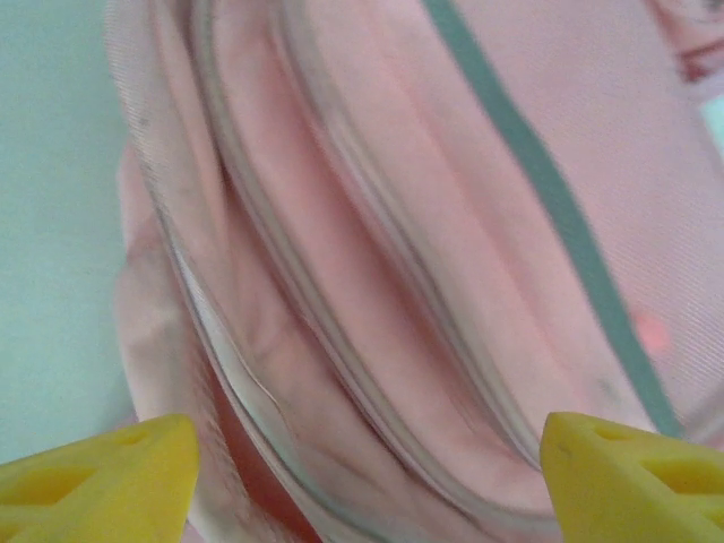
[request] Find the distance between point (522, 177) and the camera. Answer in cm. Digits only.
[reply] 15.3
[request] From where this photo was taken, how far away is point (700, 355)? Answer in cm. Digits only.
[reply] 16.8
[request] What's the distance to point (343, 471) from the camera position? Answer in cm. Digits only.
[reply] 13.5
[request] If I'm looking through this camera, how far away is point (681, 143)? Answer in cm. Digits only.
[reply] 18.2
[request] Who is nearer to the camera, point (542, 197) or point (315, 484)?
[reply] point (315, 484)
